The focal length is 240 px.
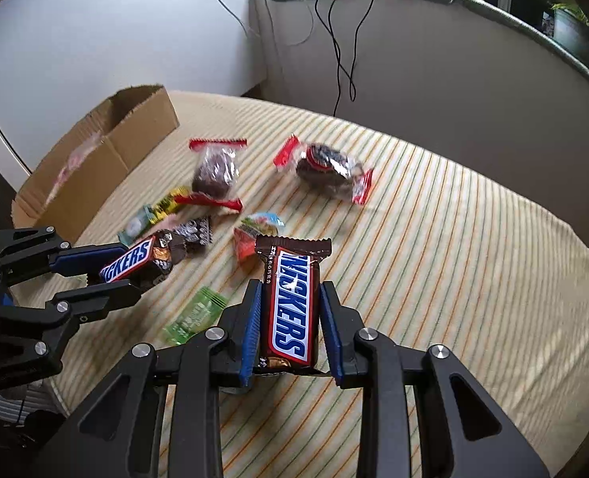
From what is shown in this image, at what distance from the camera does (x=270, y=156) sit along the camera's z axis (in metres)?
0.225

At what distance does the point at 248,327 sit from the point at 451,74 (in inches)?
21.06

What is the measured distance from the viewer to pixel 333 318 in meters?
0.090

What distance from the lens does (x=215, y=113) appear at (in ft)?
0.919

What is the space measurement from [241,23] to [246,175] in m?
0.509

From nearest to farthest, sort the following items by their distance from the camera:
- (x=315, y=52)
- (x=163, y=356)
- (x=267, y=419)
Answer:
(x=163, y=356) < (x=267, y=419) < (x=315, y=52)

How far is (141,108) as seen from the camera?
8.23 inches

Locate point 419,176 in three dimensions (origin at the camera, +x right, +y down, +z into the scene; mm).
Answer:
(115, -56, 199)

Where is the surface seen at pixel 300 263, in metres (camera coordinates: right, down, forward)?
(0.003, 0.012, 0.117)

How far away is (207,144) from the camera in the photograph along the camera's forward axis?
0.631ft

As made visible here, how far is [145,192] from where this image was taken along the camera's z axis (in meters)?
0.220

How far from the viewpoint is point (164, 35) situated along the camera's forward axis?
0.953 ft

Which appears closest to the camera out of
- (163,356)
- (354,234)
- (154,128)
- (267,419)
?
(163,356)

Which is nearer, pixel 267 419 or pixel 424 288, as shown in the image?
pixel 267 419

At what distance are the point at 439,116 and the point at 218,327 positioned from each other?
1.833 feet

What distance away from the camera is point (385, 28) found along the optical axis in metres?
0.321

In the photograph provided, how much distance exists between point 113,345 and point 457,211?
0.302 metres

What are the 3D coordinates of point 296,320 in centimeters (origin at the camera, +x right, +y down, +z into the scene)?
(0.1, 3.4, 10.0)

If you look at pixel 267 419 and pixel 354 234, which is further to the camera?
pixel 354 234

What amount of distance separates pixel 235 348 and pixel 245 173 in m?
0.175

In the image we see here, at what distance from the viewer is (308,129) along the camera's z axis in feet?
0.798

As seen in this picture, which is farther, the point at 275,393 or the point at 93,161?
the point at 93,161
